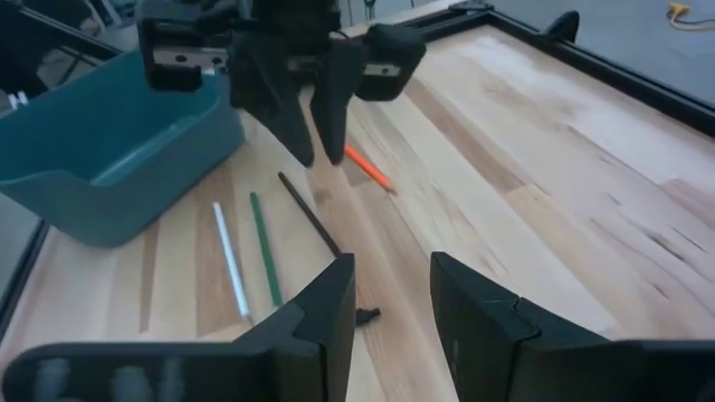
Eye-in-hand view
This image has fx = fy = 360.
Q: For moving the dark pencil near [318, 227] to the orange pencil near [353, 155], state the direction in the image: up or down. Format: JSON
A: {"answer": "up"}
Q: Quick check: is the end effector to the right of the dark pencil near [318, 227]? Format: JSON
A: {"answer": true}
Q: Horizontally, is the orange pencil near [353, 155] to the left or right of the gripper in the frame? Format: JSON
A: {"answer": "left"}
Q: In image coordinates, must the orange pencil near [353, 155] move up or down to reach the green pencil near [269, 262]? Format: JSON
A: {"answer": "down"}
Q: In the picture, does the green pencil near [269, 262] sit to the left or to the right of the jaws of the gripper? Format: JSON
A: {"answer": "left"}
